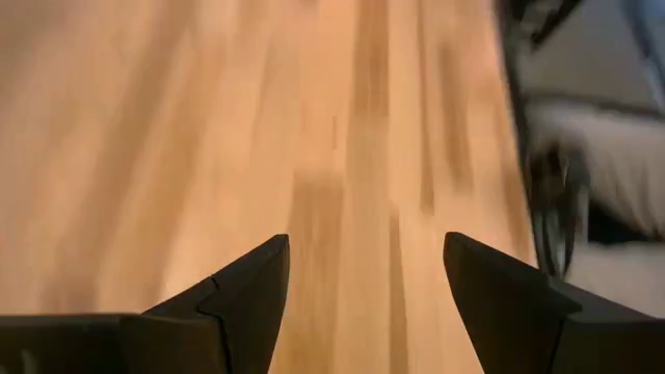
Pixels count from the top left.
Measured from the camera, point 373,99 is 37.3 centimeters away.
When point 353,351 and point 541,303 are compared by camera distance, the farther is point 353,351.
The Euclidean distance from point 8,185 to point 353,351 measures 31.8 centimeters.
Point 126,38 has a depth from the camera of 36.0 centimeters.
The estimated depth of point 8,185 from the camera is 28.0 centimeters.
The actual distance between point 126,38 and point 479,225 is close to 41.8 centimeters.
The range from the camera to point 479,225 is 32.6 centimeters.
